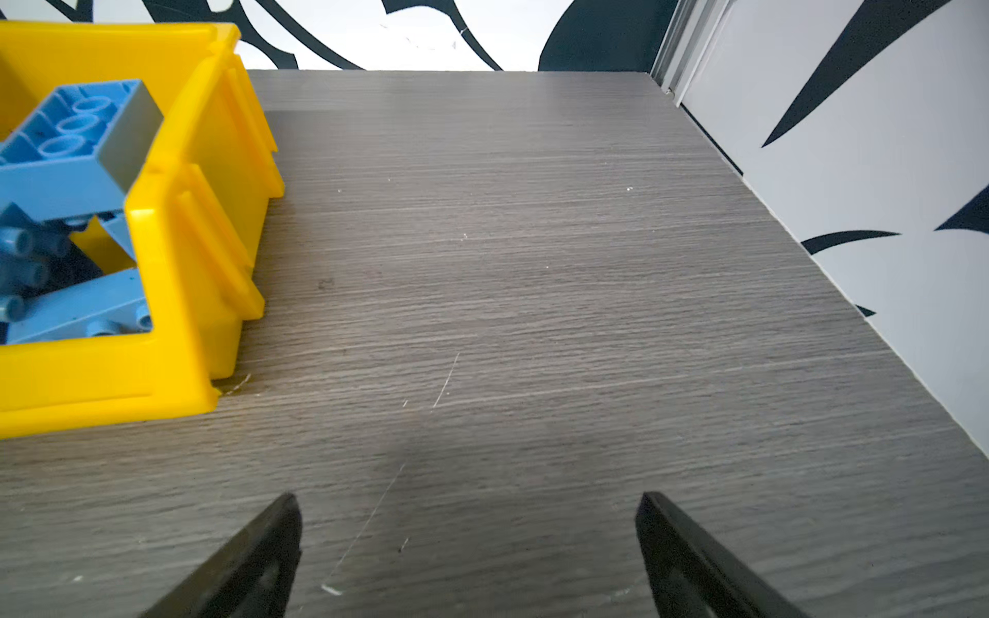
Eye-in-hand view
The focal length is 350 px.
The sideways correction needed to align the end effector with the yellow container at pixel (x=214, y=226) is 10.7 cm left.
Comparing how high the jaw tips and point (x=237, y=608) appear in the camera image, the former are higher.
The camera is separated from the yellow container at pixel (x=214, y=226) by 13.8 cm.
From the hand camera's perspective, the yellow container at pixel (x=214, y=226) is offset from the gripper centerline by 5.4 cm up.
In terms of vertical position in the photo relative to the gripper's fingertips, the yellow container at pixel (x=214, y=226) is further up.
